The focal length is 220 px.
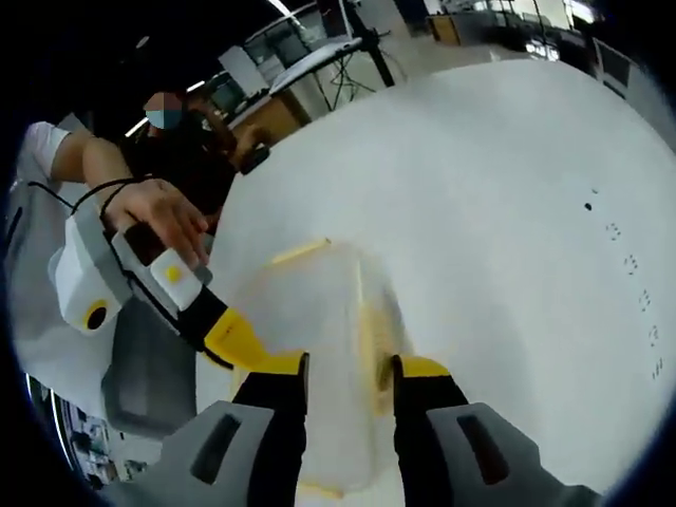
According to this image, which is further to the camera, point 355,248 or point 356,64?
point 356,64

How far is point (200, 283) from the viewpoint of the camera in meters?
0.10

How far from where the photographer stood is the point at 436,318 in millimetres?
170

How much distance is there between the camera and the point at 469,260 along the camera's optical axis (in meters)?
0.18

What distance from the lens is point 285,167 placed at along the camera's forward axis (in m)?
0.42

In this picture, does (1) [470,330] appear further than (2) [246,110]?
No

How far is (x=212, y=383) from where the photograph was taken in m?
0.25

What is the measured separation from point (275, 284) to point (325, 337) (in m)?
0.10

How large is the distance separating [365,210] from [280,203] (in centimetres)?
17.1

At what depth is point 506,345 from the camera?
13.2 centimetres

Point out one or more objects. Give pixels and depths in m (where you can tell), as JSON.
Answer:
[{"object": "container", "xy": [317, 349], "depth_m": 0.210}, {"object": "person", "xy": [180, 148]}]

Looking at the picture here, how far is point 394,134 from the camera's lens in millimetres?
316

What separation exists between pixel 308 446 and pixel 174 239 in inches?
8.30

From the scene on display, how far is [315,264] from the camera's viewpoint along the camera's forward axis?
0.26 metres

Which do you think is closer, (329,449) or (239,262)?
(329,449)

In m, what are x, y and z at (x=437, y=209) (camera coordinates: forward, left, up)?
(0.218, -0.095, 0.050)

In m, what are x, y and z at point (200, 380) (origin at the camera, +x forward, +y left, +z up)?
(0.260, 0.235, -0.198)

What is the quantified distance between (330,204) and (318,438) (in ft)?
0.92
